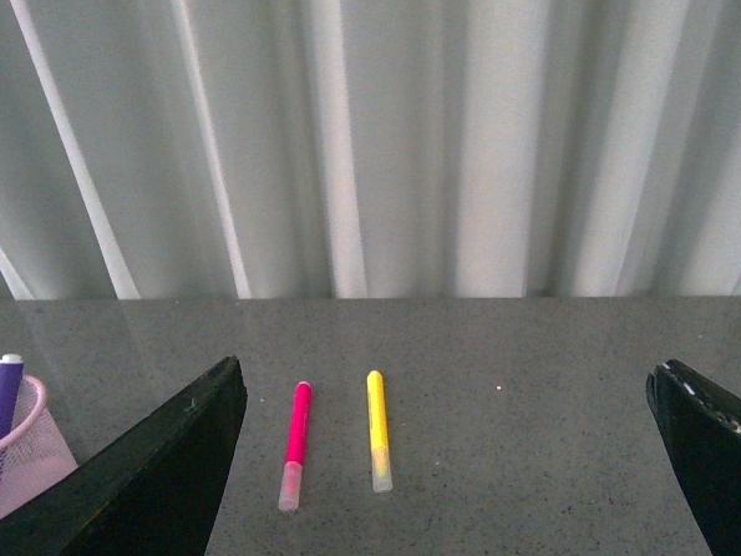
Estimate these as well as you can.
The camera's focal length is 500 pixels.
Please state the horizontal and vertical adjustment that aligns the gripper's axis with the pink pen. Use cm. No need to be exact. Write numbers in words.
left ten centimetres; down twenty-eight centimetres
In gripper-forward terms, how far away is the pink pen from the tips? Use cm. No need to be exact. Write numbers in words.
twenty-three centimetres
